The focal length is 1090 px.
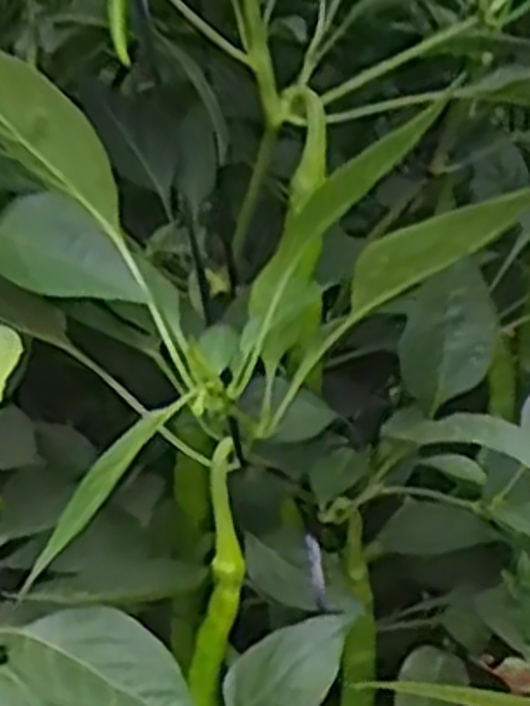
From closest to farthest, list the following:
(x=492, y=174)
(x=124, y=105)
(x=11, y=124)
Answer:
(x=11, y=124) < (x=124, y=105) < (x=492, y=174)

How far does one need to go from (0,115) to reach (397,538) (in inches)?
10.87

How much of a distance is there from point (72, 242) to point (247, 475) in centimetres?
14.3

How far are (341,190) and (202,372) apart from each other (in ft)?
0.204

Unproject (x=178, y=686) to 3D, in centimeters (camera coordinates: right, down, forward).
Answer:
(-2.5, 9.7, 31.3)

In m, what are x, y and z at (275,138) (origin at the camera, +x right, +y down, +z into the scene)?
(0.004, -0.070, 0.376)

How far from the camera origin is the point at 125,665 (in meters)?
0.327

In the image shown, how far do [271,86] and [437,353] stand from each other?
104 mm

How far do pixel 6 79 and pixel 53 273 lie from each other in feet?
0.186

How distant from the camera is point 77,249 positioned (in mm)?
315

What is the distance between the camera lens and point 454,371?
39.0 centimetres

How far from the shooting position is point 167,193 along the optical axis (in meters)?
0.428

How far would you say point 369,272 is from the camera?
0.304 meters

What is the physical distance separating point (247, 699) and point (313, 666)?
0.082 feet

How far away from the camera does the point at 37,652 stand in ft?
1.081

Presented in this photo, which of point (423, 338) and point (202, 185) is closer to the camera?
point (423, 338)

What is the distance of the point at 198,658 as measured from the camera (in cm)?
37.4

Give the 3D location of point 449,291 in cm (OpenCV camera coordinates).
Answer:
(6.4, -2.1, 37.7)

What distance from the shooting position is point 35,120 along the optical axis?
0.286 metres

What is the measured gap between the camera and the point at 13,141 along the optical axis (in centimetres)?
28.9

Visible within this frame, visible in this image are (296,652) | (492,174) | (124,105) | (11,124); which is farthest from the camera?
(492,174)

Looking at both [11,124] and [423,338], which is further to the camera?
[423,338]
